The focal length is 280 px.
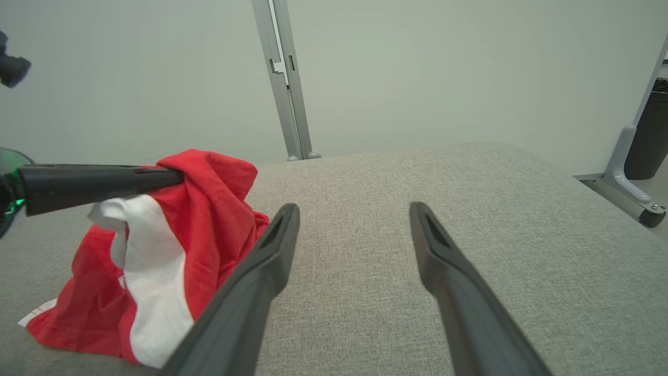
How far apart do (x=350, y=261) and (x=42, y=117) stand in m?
0.977

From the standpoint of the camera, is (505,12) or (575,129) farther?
(575,129)

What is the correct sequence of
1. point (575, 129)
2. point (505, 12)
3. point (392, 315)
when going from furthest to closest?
point (575, 129) → point (505, 12) → point (392, 315)

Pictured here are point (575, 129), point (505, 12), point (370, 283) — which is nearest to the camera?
point (370, 283)

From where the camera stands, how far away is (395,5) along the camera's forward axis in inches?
24.53

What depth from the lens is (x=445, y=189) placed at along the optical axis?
1.119ft

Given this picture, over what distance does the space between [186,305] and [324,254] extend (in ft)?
0.416

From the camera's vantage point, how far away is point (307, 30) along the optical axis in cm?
65.4

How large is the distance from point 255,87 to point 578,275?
70.9cm

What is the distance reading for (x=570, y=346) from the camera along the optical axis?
7.02 inches

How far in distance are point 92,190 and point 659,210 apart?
1111mm

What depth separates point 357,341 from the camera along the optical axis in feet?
0.651

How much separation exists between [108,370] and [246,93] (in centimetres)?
63.8

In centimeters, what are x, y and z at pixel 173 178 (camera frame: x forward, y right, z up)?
(18.9, -10.6, 0.6)

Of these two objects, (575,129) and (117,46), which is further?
(575,129)

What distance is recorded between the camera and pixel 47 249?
13.09 inches

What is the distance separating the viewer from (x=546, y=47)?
0.654 metres

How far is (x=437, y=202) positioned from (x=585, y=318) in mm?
163

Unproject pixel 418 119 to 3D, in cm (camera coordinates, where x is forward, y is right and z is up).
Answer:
(75.5, 23.4, 18.5)

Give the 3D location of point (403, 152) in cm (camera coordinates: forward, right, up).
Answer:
(46.8, 11.9, 6.0)

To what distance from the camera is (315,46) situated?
670 millimetres

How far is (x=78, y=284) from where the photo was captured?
0.219m

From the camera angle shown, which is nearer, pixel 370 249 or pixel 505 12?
pixel 370 249
